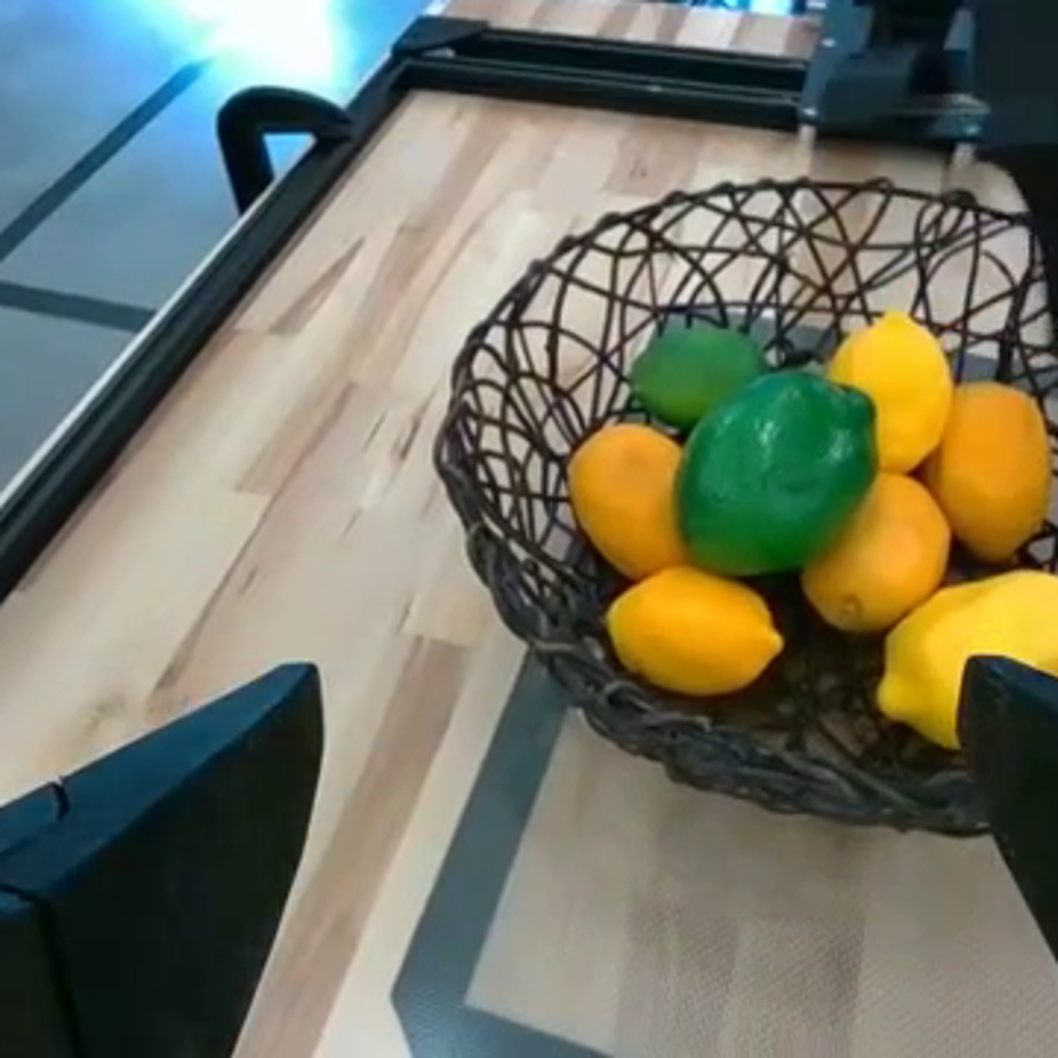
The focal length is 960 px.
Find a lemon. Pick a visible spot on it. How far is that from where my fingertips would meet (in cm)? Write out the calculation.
Where the fingertips would meet: at (641, 706), depth ≈ 11.0 cm
Lemon: at (891, 365), depth ≈ 39.4 cm
Ahead = object depth - fingertip depth = 39.4 - 11.0 = 28.4 cm
Right of the fingertips ≈ 13.0 cm
Down from the fingertips ≈ -9.1 cm
Straight-line distance = √(ahead² + right² + down²) = √(28.4² + 13.0² + (-9.1)²) = 32.5 cm
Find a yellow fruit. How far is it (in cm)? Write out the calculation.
Pixel: (697, 642)
Edge pixels: (662, 571), (723, 692)
Size in the image = √((723 - 662)² + (692 - 571)²) = 136 px
Physical size ≈ 5.3 cm
Distance from the camera = focal length · physical size / size in the image = 960 · 5.3 / 136 = 37.4 cm
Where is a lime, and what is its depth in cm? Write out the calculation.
Pixel: (697, 362)
Edge pixels: (645, 403), (736, 332)
Size in the image = √((736 - 645)² + (403 - 332)²) = 115 px
Physical size ≈ 5.6 cm
Distance from the camera = focal length · physical size / size in the image = 960 · 5.6 / 115 = 46.7 cm
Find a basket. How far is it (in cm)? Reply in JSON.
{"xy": [756, 236], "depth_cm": 59.5}
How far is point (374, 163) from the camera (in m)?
0.69
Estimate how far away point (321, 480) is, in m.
0.49
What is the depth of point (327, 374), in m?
0.55
